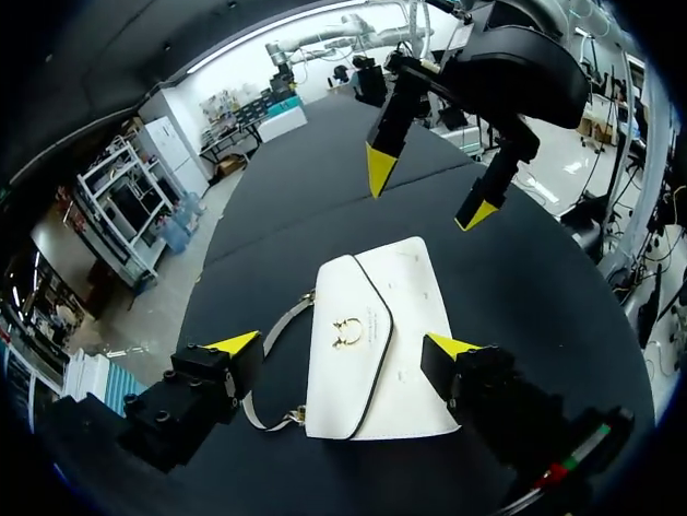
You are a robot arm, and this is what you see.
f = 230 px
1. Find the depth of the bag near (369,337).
7.8 in
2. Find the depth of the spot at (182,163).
134.2 in
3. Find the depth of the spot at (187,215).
110.5 in
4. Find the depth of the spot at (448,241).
12.3 in
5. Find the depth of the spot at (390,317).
8.0 in
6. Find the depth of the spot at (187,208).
112.3 in
